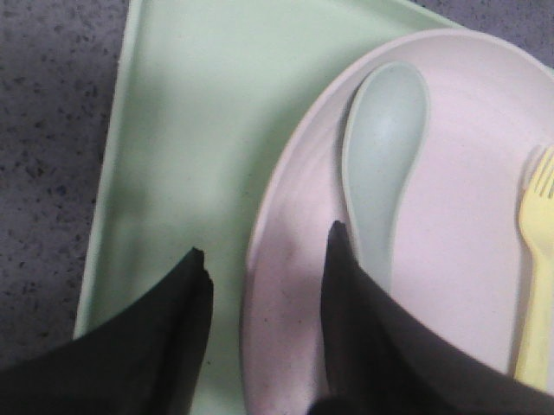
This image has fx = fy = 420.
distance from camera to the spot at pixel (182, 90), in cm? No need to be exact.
15 cm, roughly.
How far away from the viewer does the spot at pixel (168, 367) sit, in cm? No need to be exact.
Maybe 8 cm.
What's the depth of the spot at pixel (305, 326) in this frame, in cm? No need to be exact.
The camera is 16 cm from the spot at pixel (305, 326).
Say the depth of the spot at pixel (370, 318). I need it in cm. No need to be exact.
9 cm or so.
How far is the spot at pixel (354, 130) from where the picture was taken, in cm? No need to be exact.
It's 17 cm away.
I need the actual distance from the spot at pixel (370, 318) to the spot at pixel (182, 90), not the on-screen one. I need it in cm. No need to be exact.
Around 10 cm, point to point.
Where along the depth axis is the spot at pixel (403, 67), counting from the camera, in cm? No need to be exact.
Close to 17 cm.
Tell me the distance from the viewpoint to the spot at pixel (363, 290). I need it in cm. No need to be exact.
Its depth is about 10 cm.
